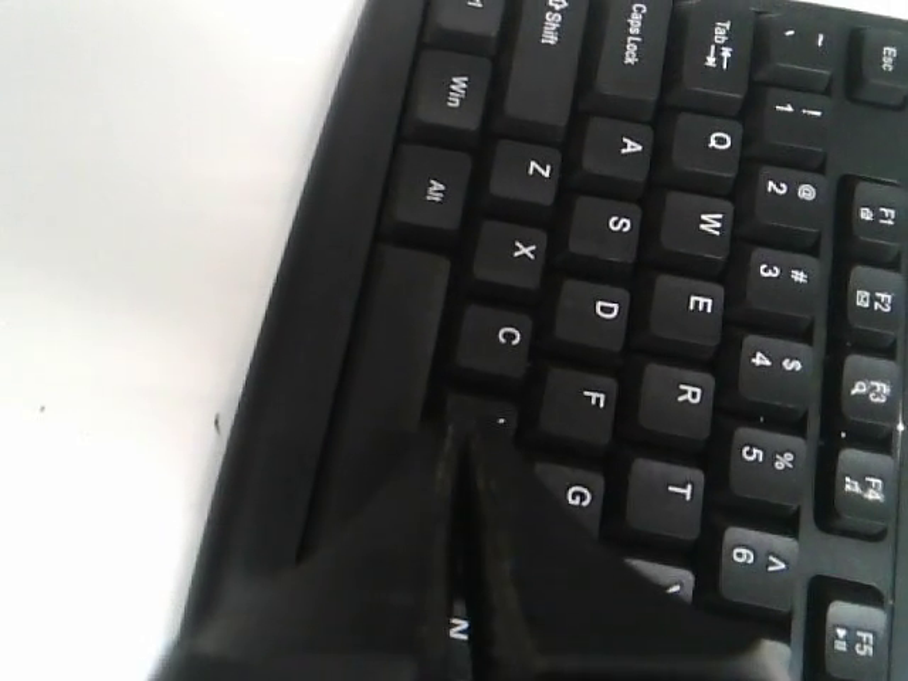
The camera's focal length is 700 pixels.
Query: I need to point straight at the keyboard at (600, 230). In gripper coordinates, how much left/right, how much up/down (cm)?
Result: Move 3.1cm right and 3.7cm up.
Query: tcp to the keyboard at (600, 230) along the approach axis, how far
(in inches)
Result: 1.9in more.
